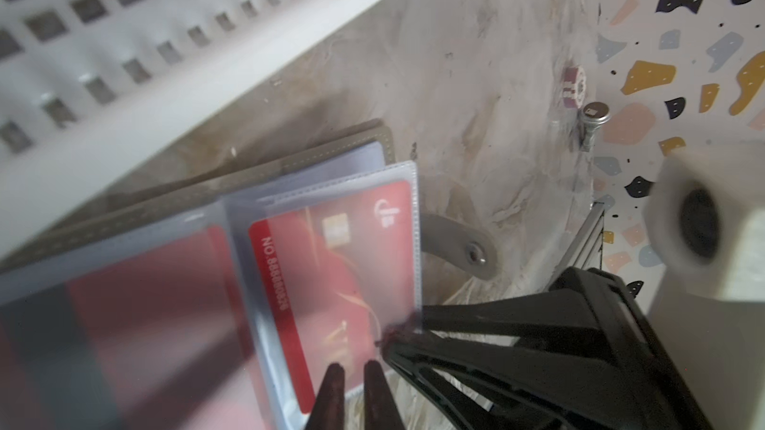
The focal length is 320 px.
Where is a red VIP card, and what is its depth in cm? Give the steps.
Pixel: (335, 252)
Endpoints: (274, 319), (415, 278)
Size in the image = sqrt((415 - 274)^2 + (319 - 278)^2) = 147 px
Physical size ≈ 5.4 cm
Distance from the camera = focal length * physical size / size in the image = 320 * 5.4 / 147 = 11.8 cm
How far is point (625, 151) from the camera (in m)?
0.473
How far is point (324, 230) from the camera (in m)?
0.106
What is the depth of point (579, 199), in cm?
40.8
